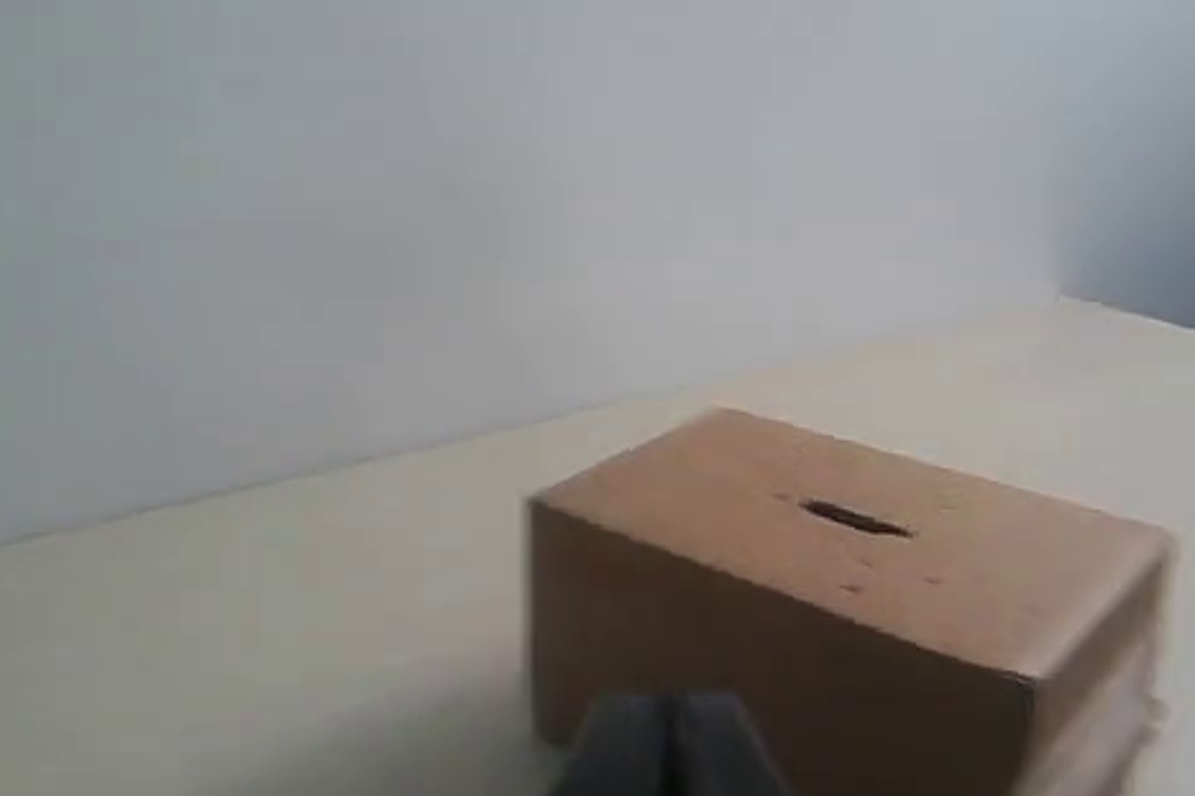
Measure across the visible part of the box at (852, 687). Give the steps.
Actual size ≈ 22.4 cm
Opposite edges: (531, 597), (1129, 765)
Size in the image = √((1129 − 531)² + (765 − 597)²) = 621 px
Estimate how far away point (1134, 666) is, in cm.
43.9
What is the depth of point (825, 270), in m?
0.904
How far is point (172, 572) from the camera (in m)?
0.610
